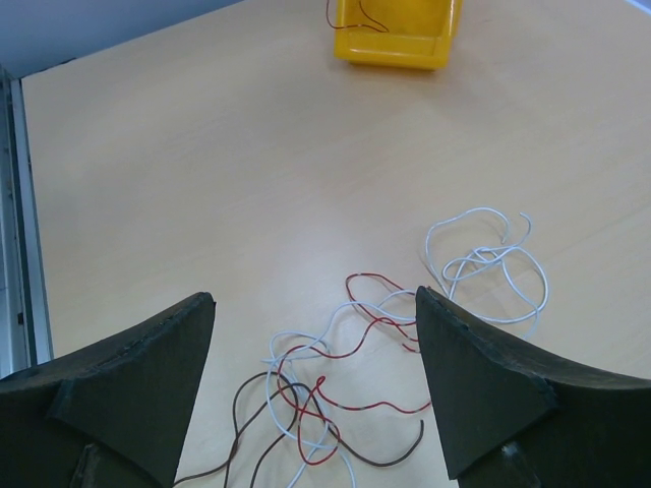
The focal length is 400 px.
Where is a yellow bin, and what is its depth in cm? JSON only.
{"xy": [419, 33], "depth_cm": 45.6}
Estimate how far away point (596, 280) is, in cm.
30.4
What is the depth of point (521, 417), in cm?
6.9
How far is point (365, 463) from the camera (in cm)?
25.6
